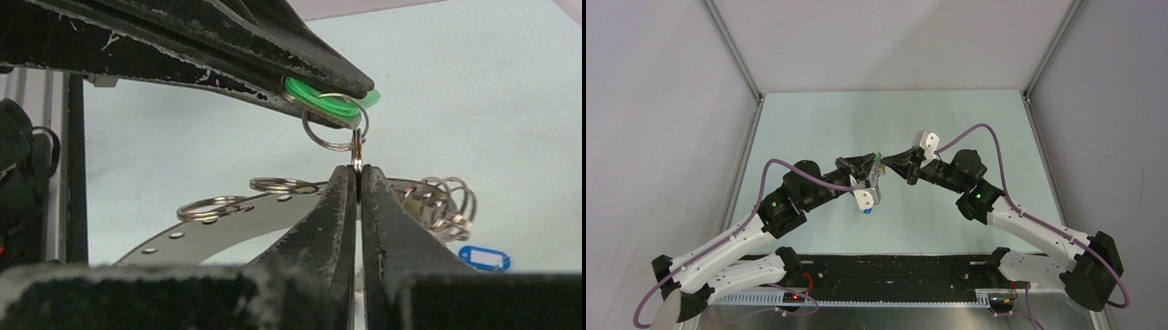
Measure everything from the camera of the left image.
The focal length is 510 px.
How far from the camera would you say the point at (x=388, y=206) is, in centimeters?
10.7 centimeters
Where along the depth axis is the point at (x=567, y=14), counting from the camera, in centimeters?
74.5 centimeters
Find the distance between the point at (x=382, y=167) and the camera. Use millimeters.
554 millimeters
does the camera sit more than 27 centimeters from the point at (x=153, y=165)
yep
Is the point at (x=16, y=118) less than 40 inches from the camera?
yep
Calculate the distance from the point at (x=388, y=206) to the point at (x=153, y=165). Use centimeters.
48.5 centimeters
